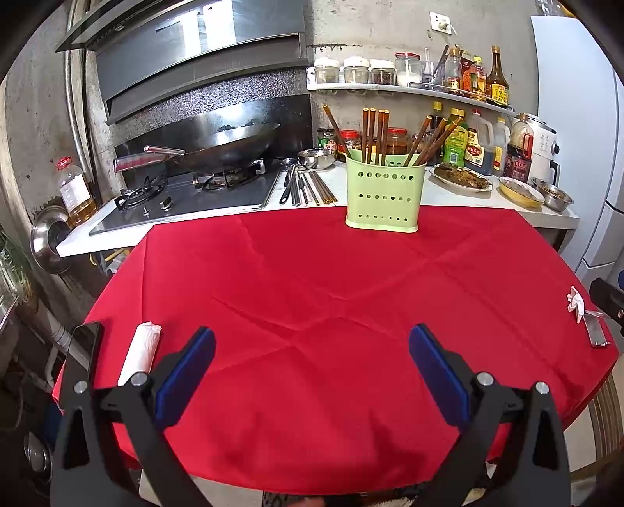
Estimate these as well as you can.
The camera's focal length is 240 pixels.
<question>Which has the lower depth value, the spot at (208, 245) or the spot at (139, 125)?</question>
<answer>The spot at (208, 245).</answer>
<question>Which has the lower depth value, the spot at (241, 301) or the spot at (177, 117)?</question>
<answer>The spot at (241, 301).</answer>
<question>Which has the lower depth value, the spot at (459, 369) or the spot at (396, 192)?</question>
<answer>The spot at (459, 369).</answer>
